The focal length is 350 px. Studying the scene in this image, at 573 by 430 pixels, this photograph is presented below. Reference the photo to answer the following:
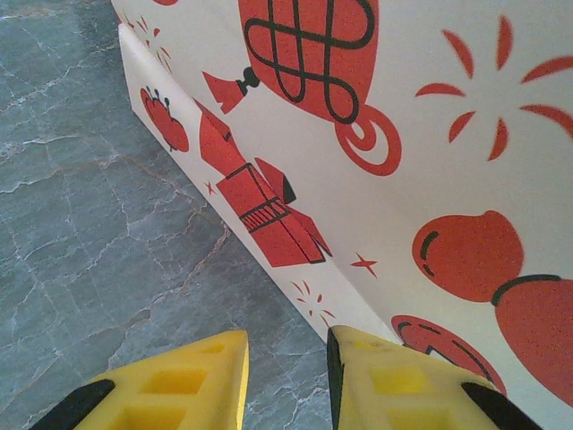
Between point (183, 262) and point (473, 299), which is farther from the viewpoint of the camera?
point (183, 262)

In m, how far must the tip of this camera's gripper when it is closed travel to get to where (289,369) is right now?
0.08

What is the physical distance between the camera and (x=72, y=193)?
0.17m

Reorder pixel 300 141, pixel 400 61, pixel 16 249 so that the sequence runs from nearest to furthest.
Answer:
pixel 400 61, pixel 300 141, pixel 16 249

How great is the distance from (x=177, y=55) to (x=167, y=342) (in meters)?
0.12

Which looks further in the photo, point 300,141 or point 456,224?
point 300,141

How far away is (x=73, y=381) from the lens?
0.14m

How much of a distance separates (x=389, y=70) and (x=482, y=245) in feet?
0.13

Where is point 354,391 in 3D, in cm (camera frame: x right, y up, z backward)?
(1.2, -3.0, -6.0)

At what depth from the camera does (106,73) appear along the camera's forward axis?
0.19 meters

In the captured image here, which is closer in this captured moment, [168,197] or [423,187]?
[423,187]

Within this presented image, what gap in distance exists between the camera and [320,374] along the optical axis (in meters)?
0.17

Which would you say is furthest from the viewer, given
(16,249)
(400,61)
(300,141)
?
(16,249)

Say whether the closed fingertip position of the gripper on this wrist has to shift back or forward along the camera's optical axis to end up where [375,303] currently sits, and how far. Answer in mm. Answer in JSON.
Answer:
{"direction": "forward", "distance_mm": 17}

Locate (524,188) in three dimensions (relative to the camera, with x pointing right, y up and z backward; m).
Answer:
(0.039, 0.004, -0.057)

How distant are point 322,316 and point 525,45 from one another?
126 mm

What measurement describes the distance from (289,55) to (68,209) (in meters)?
0.14

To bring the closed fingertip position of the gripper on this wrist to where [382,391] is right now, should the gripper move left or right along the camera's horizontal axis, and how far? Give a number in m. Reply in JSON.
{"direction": "right", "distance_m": 0.019}

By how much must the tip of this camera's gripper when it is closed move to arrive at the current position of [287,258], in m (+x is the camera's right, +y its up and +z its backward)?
(0.001, 0.017, -0.051)

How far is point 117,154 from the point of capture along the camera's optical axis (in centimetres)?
17.8

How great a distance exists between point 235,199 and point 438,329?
9.2 centimetres

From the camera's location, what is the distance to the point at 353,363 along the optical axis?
70 millimetres

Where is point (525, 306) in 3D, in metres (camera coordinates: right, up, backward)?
(0.049, -0.018, -0.070)

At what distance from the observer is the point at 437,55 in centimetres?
5.5

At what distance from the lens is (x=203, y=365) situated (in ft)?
0.23

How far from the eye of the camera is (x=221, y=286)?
0.551 ft

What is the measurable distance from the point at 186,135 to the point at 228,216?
1.65 inches
